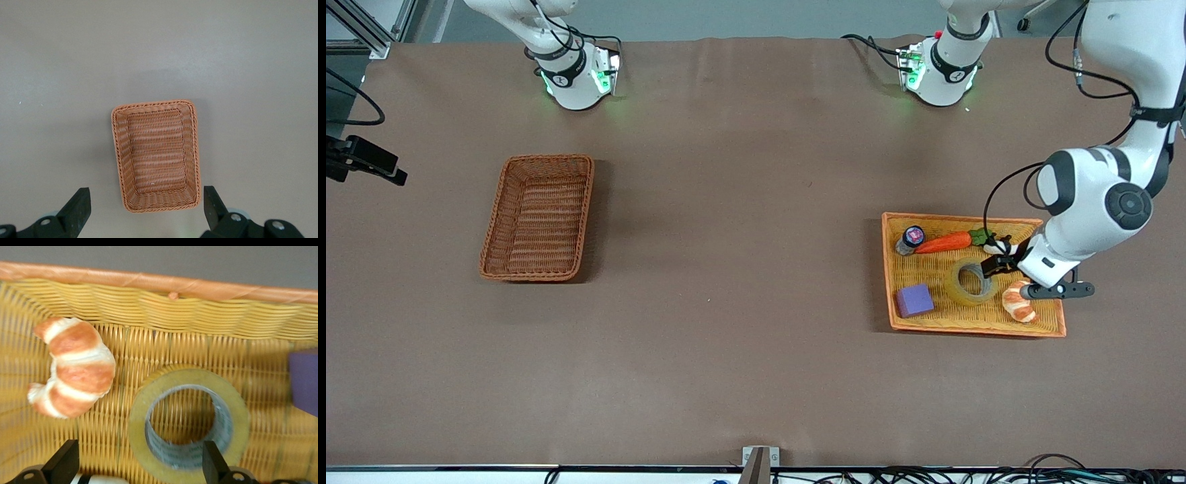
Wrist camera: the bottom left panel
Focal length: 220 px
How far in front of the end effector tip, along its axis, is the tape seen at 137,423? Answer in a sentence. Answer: In the gripper's forward direction, the gap from the tips to the tape seen at 137,423 measures 3.8 centimeters.
